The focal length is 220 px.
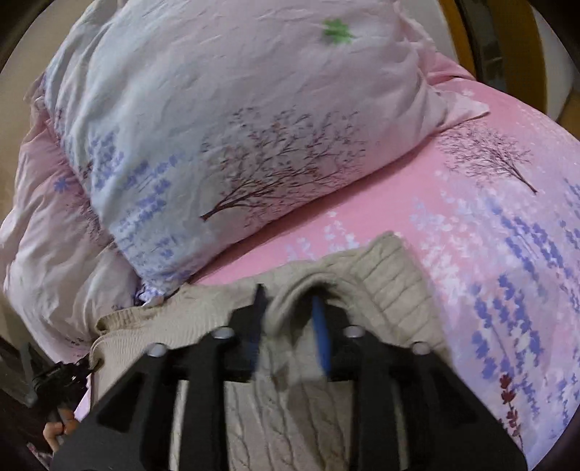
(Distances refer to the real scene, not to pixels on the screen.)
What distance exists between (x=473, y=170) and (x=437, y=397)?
177 millimetres

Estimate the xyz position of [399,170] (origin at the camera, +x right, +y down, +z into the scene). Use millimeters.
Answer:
(98, -59, 176)

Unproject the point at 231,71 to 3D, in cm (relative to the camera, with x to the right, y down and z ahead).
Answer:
(-3.8, -10.6, 11.1)

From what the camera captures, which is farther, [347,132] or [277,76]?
[347,132]

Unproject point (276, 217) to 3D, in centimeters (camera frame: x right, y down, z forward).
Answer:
(-1.2, -1.7, 19.9)

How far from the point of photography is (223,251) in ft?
0.738

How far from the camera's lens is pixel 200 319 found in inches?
6.88

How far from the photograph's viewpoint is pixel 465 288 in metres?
0.099

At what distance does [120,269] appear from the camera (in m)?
0.230

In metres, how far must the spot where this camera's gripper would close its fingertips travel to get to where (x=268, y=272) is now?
0.046

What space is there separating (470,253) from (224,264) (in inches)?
8.26

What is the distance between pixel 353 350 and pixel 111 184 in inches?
8.64

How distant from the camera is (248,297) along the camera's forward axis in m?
0.162

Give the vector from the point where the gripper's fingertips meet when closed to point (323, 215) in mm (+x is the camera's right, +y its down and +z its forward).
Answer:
(28, -55, 61)

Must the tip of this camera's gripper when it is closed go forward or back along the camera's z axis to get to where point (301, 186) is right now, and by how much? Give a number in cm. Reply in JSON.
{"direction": "forward", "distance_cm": 3.9}

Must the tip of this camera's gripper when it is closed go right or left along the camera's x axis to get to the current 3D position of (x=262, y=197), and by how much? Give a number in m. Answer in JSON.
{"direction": "left", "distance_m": 0.022}

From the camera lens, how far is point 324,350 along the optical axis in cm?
7.6

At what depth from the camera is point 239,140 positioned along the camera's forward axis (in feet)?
0.454

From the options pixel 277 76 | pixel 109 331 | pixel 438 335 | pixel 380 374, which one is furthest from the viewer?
pixel 109 331

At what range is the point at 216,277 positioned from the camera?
0.689 feet

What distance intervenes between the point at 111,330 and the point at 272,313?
27.5 centimetres

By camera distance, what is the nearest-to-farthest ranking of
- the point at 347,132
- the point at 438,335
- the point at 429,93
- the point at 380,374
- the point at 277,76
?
the point at 380,374 → the point at 438,335 → the point at 277,76 → the point at 347,132 → the point at 429,93

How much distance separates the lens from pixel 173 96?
0.115 metres

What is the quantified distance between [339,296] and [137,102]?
19.1 cm

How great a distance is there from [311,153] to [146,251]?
18.1 cm

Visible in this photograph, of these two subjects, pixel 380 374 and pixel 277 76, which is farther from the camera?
pixel 277 76

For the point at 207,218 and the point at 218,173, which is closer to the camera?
the point at 218,173
